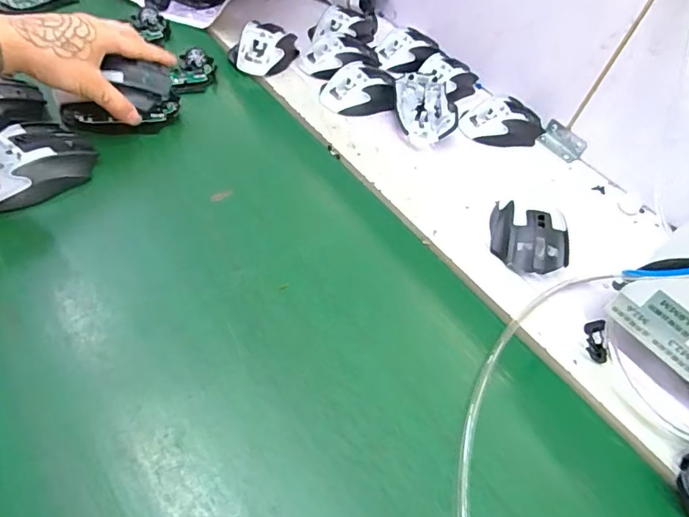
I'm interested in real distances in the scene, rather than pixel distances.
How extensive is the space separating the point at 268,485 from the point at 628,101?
57.1 centimetres

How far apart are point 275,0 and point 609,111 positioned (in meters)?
0.532

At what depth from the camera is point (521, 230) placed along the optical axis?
18.83 inches

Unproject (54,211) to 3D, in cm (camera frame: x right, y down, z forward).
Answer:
(-25.8, -4.2, 43.0)

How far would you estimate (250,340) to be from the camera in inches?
15.23

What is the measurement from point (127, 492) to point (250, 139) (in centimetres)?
36.3

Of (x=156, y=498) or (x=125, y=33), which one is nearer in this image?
(x=156, y=498)

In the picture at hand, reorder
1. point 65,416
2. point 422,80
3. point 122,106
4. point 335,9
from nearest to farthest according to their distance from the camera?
point 65,416 → point 122,106 → point 422,80 → point 335,9

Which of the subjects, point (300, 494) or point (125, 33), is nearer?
point (300, 494)

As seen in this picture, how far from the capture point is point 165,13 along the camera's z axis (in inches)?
26.47

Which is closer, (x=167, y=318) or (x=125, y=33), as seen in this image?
(x=167, y=318)

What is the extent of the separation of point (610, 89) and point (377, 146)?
289mm

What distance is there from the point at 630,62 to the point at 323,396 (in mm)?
509

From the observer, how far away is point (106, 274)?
39.5 cm

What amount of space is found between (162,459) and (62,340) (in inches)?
4.65

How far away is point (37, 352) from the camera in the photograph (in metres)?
0.344

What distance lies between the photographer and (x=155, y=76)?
1.635ft

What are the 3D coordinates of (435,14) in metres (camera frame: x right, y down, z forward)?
(0.138, -0.372, 0.736)

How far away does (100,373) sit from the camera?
344mm

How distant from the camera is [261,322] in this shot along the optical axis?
0.398 metres

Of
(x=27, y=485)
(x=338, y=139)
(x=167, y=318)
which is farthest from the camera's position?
(x=338, y=139)

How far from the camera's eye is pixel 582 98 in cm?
60.4

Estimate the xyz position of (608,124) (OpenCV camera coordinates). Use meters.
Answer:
(0.326, -0.166, 0.596)
